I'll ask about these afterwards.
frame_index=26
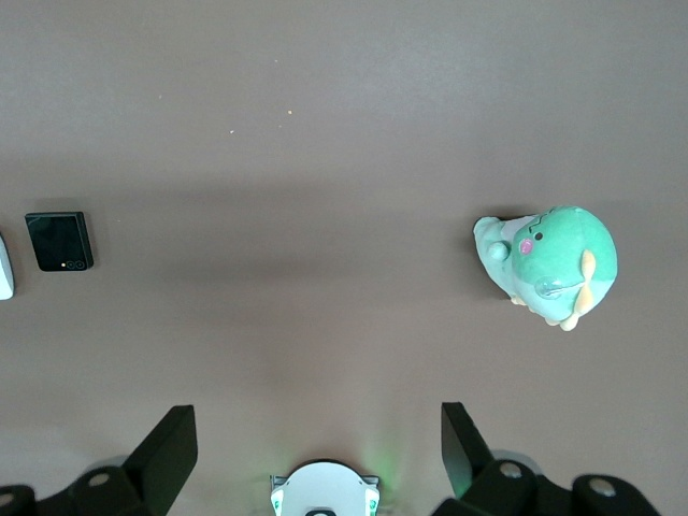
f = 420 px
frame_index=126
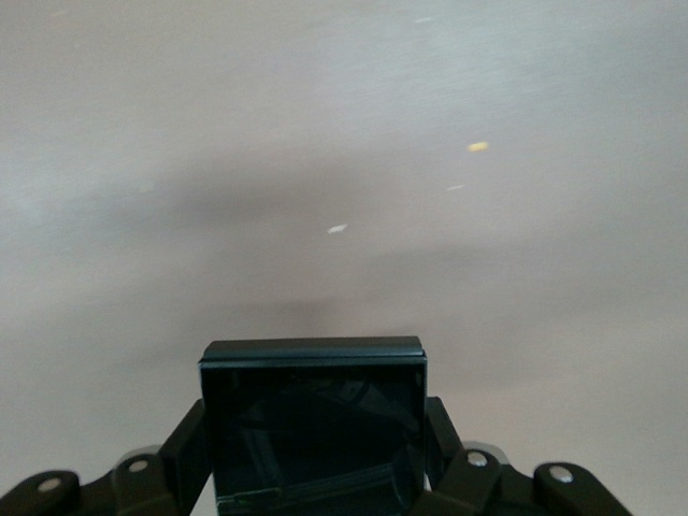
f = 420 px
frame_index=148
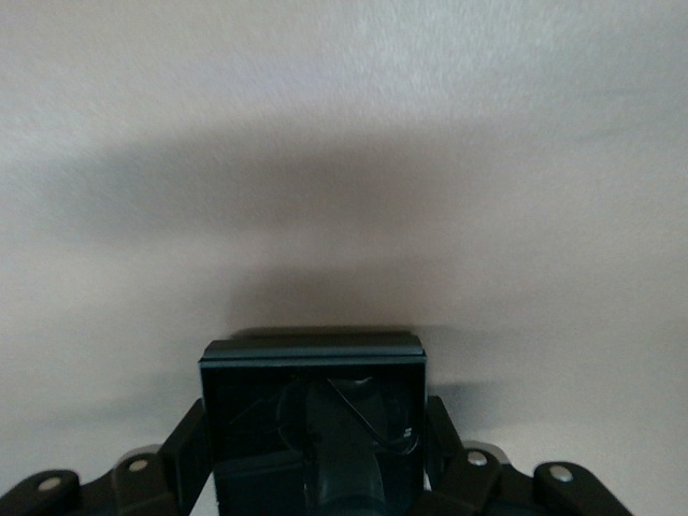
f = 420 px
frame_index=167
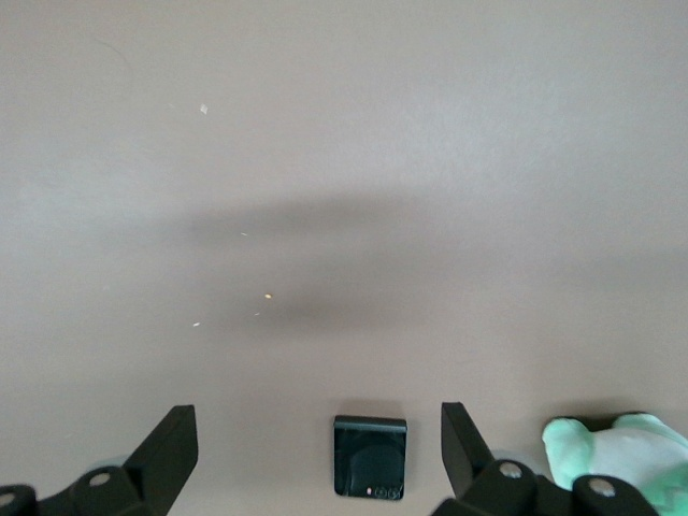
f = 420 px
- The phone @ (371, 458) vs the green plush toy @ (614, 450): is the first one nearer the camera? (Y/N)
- N.
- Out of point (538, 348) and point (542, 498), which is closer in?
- Point (542, 498).
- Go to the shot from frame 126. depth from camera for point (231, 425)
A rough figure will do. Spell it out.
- One hundred thirty-nine millimetres.
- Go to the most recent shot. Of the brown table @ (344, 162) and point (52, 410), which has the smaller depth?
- The brown table @ (344, 162).
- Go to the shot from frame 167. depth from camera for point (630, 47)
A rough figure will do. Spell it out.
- Three hundred twenty-five millimetres.
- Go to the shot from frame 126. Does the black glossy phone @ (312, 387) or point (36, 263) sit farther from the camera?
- Point (36, 263).
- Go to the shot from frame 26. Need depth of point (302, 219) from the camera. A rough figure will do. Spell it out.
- Five hundred seventy-nine millimetres.
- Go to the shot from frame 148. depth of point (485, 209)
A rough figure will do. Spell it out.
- One hundred twenty-nine millimetres.
